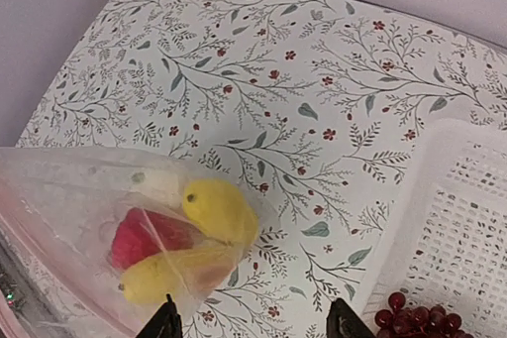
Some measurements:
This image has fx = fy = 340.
Prompt: Estimate the food at (217,206)'s real width, not how big it looks in the image. Roughly is fine.
Response: Around 6 cm, I'd say.

Prompt: what is distance between the food at (217,206) and the basket at (471,246)
Roughly is fine.
Response: 30 cm or so.

